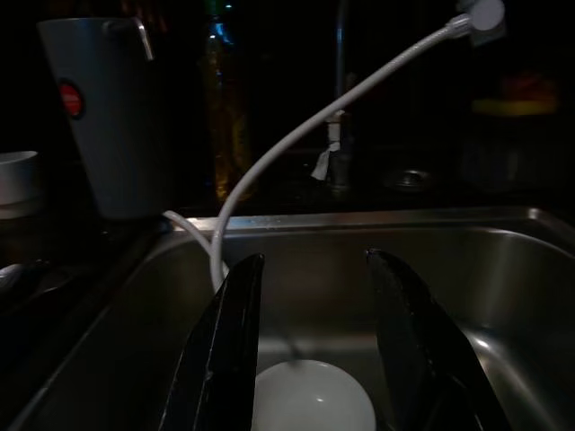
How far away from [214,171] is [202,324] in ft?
1.494

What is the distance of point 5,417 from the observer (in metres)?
0.237

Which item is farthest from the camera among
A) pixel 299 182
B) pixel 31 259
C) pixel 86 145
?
pixel 299 182

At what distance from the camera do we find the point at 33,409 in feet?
0.828

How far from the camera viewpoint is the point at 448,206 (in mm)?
488

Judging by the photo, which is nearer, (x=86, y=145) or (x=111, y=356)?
(x=111, y=356)

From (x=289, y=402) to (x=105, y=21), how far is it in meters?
0.479

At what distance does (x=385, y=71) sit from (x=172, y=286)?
1.168 feet

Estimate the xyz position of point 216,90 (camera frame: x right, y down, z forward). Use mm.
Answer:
(-91, -150, 459)

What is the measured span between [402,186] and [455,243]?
0.105 m

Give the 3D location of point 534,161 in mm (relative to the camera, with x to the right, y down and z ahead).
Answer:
(326, -63, 480)

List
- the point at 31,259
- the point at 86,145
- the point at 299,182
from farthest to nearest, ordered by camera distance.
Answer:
1. the point at 299,182
2. the point at 86,145
3. the point at 31,259

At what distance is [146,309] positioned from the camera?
1.378 ft

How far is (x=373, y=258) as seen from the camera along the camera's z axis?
0.113 metres

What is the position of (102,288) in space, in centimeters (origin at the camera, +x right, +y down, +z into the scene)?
(-18.5, 8.0, 35.9)

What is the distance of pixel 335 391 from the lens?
0.440m

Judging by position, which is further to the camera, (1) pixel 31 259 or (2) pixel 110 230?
(2) pixel 110 230

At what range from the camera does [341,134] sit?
0.463m

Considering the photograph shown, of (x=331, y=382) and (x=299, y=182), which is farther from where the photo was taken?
(x=299, y=182)

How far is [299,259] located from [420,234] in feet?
0.531

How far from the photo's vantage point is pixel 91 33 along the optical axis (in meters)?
0.387

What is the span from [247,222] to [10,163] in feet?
1.063

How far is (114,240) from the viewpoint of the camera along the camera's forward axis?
0.427 m
